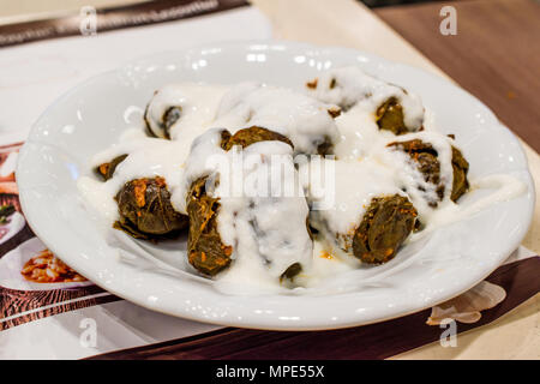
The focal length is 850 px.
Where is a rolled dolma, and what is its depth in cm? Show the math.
Pixel: (245, 214)
Opposite edges: (220, 130), (265, 275)
Size in pixels = √((265 - 220)² + (275 - 130)²) = 152 px
Real size ≈ 6.9 cm
Distance = focal length × real size / size in pixels = 850 × 6.9 / 152 = 38.6 cm
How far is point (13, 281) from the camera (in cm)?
40.5
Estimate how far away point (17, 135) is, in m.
0.51
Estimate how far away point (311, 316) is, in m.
0.35
